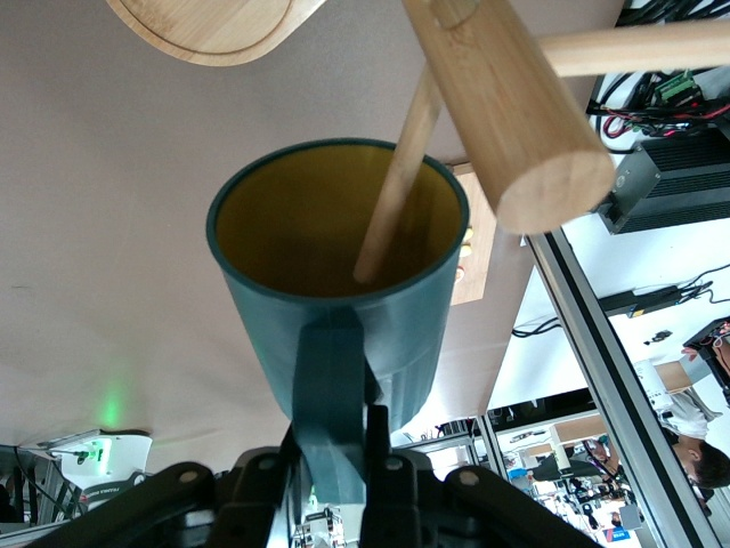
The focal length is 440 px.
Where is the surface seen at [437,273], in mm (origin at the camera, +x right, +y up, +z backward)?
(18, 1, -119)

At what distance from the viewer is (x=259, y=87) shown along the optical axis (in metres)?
0.374

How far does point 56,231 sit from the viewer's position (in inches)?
18.48

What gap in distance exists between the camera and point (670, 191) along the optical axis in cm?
53.2

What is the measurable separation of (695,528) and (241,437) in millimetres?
1173

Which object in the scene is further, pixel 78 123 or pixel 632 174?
pixel 632 174

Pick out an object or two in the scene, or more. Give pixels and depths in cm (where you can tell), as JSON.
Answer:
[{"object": "thin peg", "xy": [392, 184], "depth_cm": 14.3}, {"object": "thick post", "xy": [502, 104], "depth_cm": 8.7}, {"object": "cup", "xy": [341, 296]}]

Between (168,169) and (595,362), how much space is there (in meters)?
0.503

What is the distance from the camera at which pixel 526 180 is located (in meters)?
0.081

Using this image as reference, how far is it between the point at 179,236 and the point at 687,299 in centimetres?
107.9

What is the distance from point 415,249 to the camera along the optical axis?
6.57 inches

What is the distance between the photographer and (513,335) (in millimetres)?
1009

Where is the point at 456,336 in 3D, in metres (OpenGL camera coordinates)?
(0.189, -0.123, -0.948)

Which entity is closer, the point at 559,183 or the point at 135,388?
the point at 559,183

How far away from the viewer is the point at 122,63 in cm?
33.5

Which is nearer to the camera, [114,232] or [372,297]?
[372,297]

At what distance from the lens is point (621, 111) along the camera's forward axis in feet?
1.496

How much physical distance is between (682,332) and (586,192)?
4.883 ft
